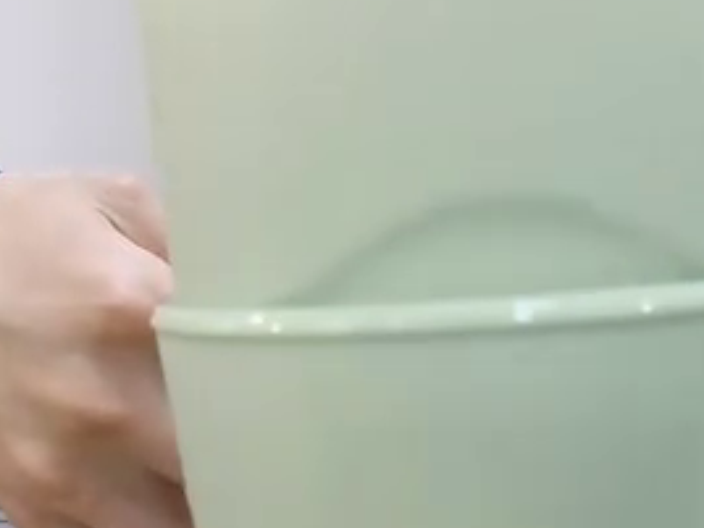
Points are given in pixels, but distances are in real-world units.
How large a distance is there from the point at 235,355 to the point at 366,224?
0.016 metres

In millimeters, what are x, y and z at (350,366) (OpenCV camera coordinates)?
(0, 8, 70)

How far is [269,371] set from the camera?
2.92 inches

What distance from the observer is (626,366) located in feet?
0.215

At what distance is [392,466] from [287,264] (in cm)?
1.8

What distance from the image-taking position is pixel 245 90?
7.6cm

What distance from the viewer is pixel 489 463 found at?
0.223ft

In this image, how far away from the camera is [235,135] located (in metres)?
0.077

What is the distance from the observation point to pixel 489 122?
0.067 metres

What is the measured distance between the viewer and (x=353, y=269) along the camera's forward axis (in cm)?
7.2

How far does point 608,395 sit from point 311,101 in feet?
0.102

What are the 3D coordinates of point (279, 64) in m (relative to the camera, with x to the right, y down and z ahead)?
(-0.006, -0.016, 0.073)

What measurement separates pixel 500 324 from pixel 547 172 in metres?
0.011

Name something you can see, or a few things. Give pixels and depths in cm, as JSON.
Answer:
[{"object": "stacked cups", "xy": [510, 432], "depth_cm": 6.7}]

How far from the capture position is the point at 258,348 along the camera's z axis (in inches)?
2.93
